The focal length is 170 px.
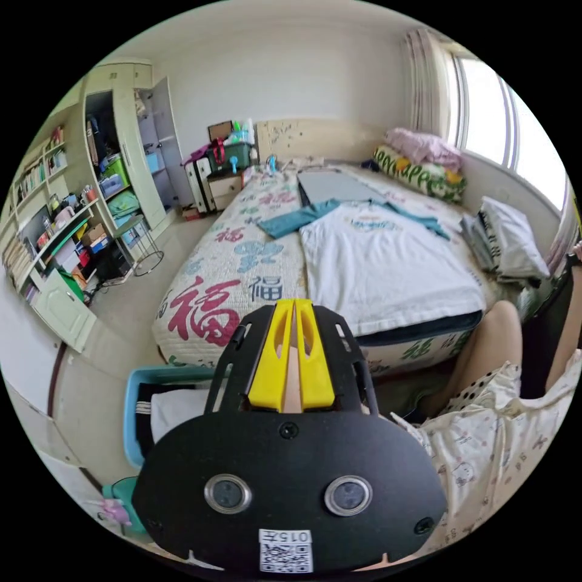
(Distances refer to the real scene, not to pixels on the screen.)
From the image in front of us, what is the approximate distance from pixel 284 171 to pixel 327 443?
6.798 ft

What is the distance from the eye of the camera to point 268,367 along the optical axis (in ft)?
0.24

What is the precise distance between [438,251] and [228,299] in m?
0.73

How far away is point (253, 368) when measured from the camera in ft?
0.24

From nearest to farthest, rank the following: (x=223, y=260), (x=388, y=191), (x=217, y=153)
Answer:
(x=223, y=260) < (x=388, y=191) < (x=217, y=153)

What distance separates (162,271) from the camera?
1496 mm

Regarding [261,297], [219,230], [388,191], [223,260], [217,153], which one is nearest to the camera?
[261,297]

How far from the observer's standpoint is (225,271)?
486 mm

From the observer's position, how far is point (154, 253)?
1.76m

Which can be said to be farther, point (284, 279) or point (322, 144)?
point (322, 144)

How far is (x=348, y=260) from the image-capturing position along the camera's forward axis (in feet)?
1.56

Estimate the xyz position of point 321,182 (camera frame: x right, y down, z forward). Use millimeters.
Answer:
(206, -865, 1104)

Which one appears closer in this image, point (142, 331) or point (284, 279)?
point (284, 279)

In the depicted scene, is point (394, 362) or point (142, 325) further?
point (142, 325)

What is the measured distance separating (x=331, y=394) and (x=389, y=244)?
59.6cm

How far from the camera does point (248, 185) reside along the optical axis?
1267 millimetres

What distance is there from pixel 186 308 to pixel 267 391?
0.42 metres

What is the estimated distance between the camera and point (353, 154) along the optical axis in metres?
1.78

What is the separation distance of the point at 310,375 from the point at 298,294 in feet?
1.11

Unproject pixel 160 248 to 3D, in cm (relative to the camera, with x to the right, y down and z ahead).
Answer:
(-177.0, -65.2, 180.3)

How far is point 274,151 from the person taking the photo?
179.4 centimetres

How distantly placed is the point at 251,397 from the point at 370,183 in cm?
161.6

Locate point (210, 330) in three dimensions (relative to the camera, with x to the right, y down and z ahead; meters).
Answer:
(-0.199, 0.079, 0.375)
